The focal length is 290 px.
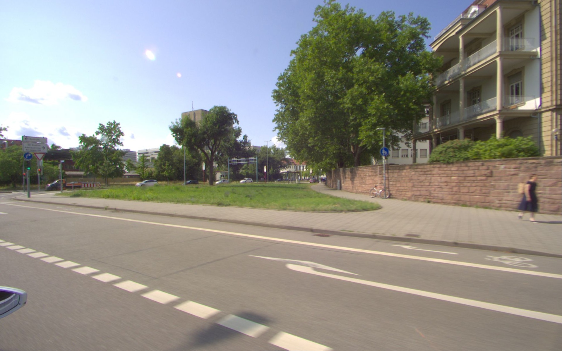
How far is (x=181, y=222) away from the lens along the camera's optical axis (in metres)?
11.3

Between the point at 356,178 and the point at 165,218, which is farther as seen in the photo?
the point at 356,178

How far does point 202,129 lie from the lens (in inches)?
1519

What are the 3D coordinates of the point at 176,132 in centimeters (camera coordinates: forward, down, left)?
(3853, -626, 1399)

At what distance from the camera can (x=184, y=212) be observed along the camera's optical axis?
13.6m

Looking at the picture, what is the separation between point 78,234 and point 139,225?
2.12 metres

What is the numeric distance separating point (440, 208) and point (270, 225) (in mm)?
8912

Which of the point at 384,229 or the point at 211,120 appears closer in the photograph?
the point at 384,229

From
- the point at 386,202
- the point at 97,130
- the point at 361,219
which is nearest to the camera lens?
the point at 361,219

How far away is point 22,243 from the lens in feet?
23.7

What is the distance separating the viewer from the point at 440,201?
15638 mm

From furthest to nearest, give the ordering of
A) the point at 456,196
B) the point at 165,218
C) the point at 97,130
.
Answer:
the point at 97,130 → the point at 456,196 → the point at 165,218

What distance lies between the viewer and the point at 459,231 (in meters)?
8.64

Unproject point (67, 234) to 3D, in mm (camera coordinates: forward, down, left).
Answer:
(8467, 1531, 6289)

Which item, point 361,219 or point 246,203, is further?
point 246,203

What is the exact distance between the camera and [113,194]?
858 inches

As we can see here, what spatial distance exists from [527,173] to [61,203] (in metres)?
26.5

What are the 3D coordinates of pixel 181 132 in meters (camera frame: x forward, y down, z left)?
(38.57, -6.24, 13.47)

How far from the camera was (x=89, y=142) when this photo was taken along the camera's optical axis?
226 feet

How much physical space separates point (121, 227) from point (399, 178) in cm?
1588

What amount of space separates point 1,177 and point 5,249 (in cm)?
6189

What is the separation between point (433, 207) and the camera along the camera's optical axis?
566 inches

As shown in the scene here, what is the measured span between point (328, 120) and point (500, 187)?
16.0 meters
